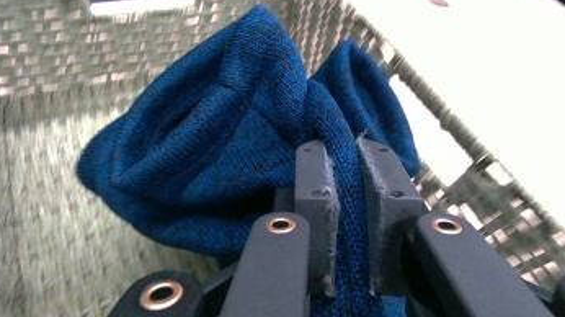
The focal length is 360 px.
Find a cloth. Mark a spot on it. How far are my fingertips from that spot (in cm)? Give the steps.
Where the fingertips would meet: at (340, 170), depth ≈ 11.4 cm
Cloth: at (186, 165), depth ≈ 11.4 cm
Ahead = object depth − fingertip depth = 11.4 − 11.4 = 0.0 cm
Right of the fingertips ≈ -4.9 cm
Down from the fingertips ≈ -0.1 cm
Distance = √(ahead² + right² + down²) = √(0.0² + (-4.9)² + (-0.1)²) = 4.9 cm
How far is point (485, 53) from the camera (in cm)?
47.6
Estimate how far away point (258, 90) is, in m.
0.123
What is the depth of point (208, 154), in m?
0.118
